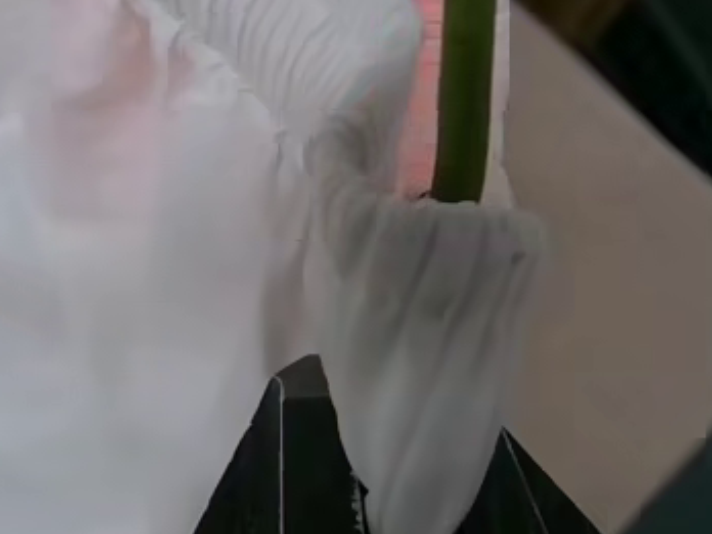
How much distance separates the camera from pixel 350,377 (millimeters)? 67 mm.
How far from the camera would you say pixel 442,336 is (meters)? 0.063 m.
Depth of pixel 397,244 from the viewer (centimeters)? 6.1 cm.
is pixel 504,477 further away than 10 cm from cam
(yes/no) No.
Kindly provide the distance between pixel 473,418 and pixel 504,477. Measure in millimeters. 8 mm.
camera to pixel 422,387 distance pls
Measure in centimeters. 6.3 cm.
